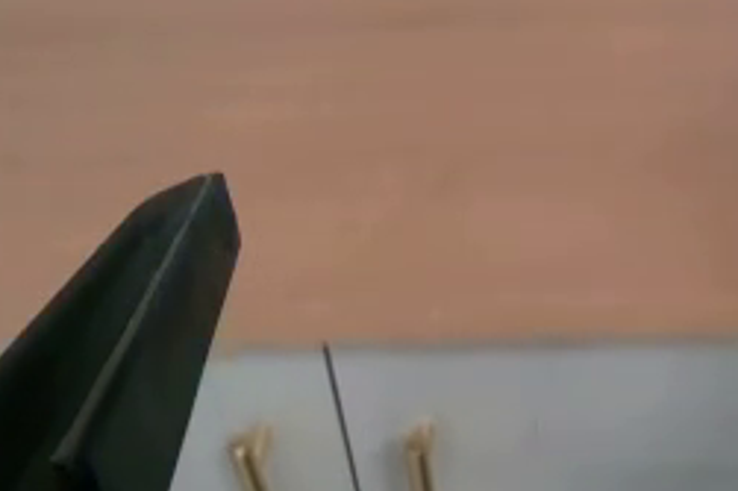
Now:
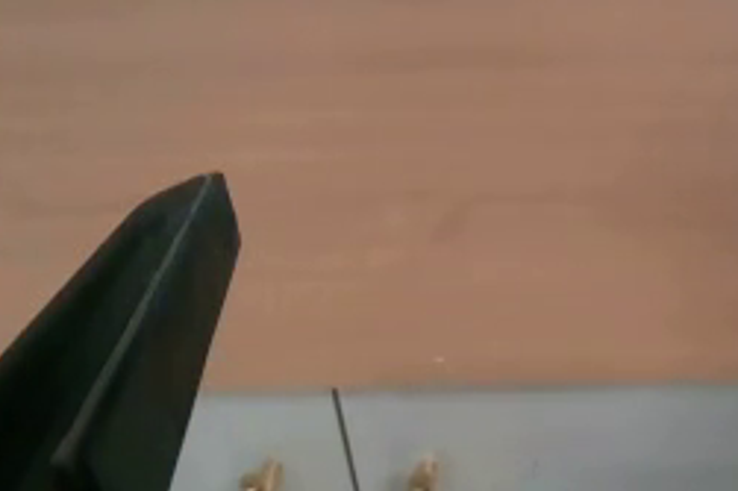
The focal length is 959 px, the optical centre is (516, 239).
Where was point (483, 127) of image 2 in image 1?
[481, 86]
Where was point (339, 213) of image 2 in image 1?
[332, 170]
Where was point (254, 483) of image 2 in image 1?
[242, 445]
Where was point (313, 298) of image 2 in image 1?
[304, 254]
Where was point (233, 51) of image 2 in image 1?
[224, 13]
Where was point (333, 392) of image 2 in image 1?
[325, 350]
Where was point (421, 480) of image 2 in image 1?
[418, 443]
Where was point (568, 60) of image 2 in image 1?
[569, 20]
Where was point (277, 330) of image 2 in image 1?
[267, 286]
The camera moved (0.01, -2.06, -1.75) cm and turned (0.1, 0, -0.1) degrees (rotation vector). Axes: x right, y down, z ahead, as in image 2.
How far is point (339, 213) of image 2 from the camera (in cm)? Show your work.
Match in image 1: (332, 170)
Lens distortion: small
Without the rotation = (332, 170) rotated by (-0.1, 0, 0.1) degrees = (332, 171)
Parallax in y = 171 − 213 = -42 px
Pixels from centre = 171 − 239 = -68 px
Depth = (focal length × move down − pixels from centre × move ahead) ÷ parallax = (959 × (-2.06) − (-68) × (-1.75)) ÷ (-42) = (-1975.54 − 119) ÷ (-42) = -2094.54 ÷ (-42) = 49.9 cm
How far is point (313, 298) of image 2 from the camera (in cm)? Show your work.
Match in image 1: (304, 254)
Lens distortion: small
Without the rotation = (304, 254) rotated by (-0.1, 0, 0.1) degrees = (304, 255)
Parallax in y = 255 − 298 = -43 px
Pixels from centre = 255 − 239 = 16 px
Depth = (focal length × move down − pixels from centre × move ahead) ÷ parallax = (959 × (-2.06) − 16 × (-1.75)) ÷ (-43) = (-1975.54 − (-28)) ÷ (-43) = -1947.54 ÷ (-43) = 45.3 cm
